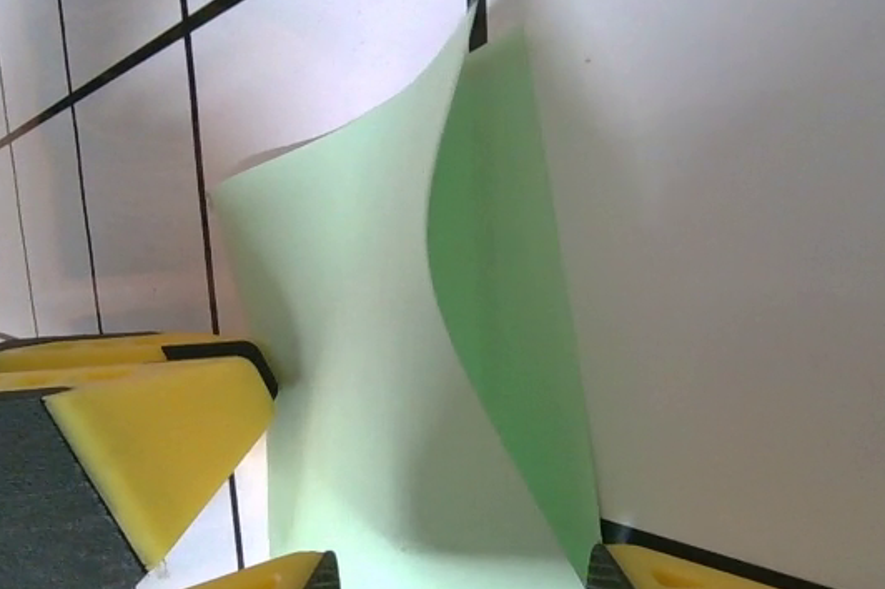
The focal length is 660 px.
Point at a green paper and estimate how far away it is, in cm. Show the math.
Pixel: (493, 225)
Edge pixels: (464, 68), (534, 498)
Apparent size = √((534 - 464)² + (498 - 68)²) = 436 px
Actual size ≈ 6.8 cm
Depth = focal length × actual size / apparent size = 660 × 6.8 / 436 = 10.3 cm
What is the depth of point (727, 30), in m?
0.074
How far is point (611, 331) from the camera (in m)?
0.090
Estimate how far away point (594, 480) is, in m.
0.096
